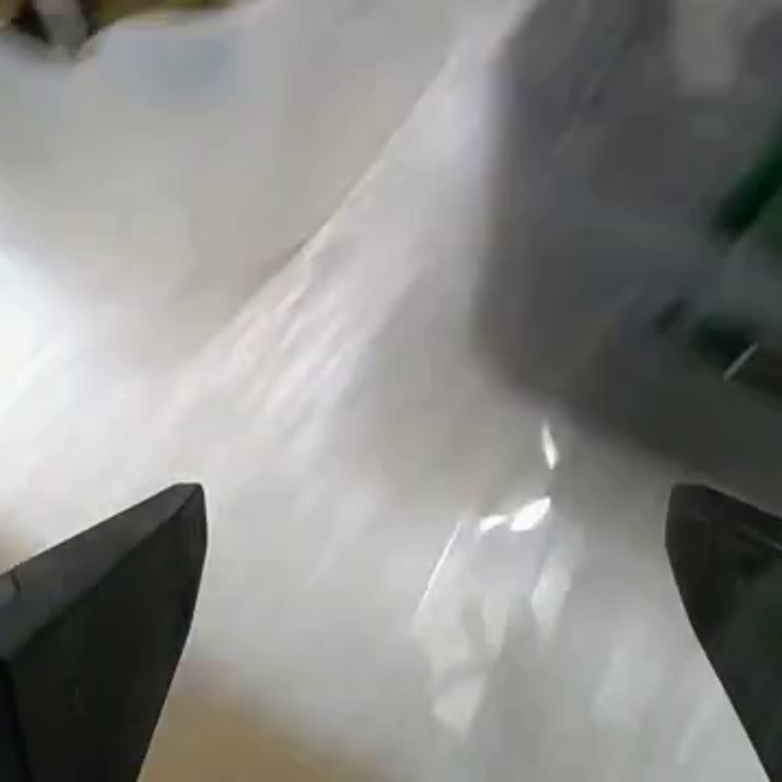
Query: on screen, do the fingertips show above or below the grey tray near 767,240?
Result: Below
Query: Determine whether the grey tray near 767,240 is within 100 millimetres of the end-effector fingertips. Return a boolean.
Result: True
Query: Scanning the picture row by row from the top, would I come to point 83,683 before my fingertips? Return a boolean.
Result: False
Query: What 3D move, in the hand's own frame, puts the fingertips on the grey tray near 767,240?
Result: 61 millimetres to the right; 39 millimetres up; 34 millimetres forward
